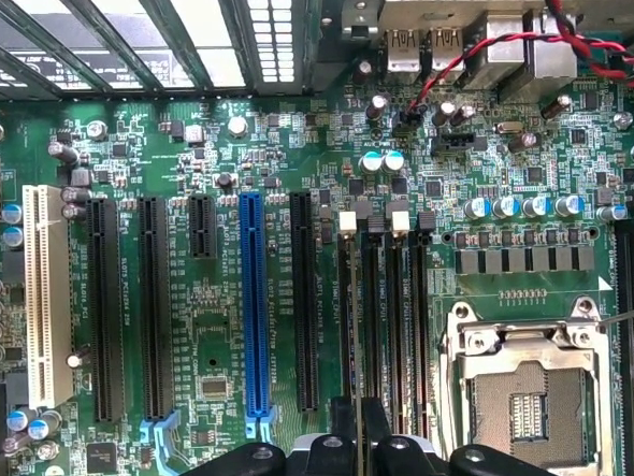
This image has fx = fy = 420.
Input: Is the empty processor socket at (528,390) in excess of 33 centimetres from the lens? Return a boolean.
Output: false
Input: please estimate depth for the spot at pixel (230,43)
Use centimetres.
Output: 14.4
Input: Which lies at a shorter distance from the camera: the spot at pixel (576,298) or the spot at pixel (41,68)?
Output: spot at pixel (41,68)
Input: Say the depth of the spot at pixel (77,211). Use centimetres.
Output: 16.7
